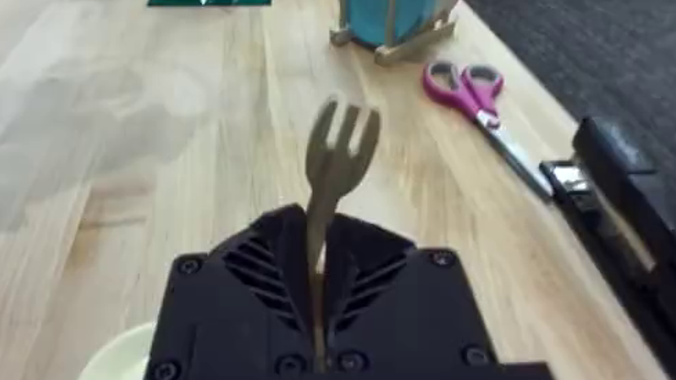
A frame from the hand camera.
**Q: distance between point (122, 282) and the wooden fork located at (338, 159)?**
About 18.3 centimetres.

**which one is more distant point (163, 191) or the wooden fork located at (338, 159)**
The farther one is point (163, 191).

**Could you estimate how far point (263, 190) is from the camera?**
The camera is 37.3 centimetres from point (263, 190).

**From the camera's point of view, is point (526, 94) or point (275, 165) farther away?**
Point (526, 94) is further.

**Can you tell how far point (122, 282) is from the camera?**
Depth: 30.4 centimetres.

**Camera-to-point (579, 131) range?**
35.2 centimetres, roughly.

